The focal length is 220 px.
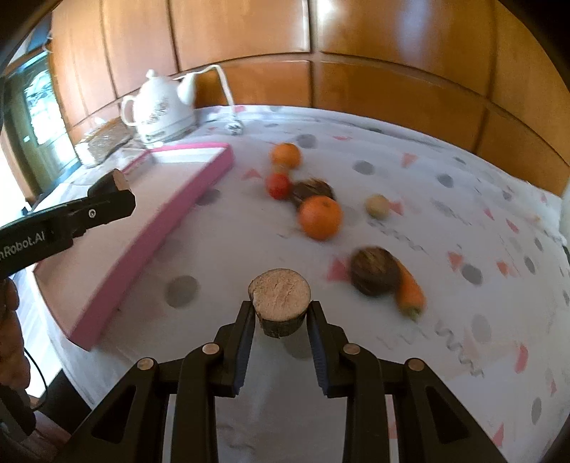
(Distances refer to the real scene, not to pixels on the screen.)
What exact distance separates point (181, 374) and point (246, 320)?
0.04 m

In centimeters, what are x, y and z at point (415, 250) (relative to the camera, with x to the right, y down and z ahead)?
(13.1, 0.2, 18.3)

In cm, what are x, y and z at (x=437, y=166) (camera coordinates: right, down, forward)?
(23.9, -12.4, 25.1)

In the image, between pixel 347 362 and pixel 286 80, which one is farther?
pixel 286 80

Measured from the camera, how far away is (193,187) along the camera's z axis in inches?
8.82

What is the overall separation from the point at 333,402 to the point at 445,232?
21.2cm

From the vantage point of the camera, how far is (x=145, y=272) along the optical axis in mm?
175

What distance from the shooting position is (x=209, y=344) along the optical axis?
76mm

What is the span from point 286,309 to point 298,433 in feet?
0.26

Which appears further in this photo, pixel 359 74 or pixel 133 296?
pixel 359 74

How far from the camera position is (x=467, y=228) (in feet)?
0.65

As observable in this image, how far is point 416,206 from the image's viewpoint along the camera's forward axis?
0.23 m

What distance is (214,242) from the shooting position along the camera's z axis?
0.20 metres

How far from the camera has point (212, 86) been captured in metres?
0.43

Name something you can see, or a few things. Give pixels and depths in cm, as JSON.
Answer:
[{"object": "carrot", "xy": [410, 290], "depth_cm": 14.0}, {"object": "tray", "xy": [185, 185], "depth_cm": 21.1}]

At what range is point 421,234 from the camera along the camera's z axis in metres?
0.20

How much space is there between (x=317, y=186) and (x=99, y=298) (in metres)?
0.23

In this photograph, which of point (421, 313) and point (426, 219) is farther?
point (426, 219)
